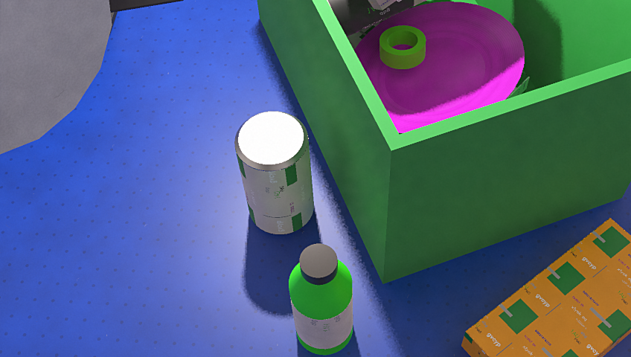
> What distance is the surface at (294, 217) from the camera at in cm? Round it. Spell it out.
seventy-six centimetres
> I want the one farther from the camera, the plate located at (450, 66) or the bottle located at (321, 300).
the plate
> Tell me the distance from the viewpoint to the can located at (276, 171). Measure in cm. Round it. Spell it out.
sixty-nine centimetres
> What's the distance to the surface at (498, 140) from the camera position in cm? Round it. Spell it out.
sixty-one centimetres
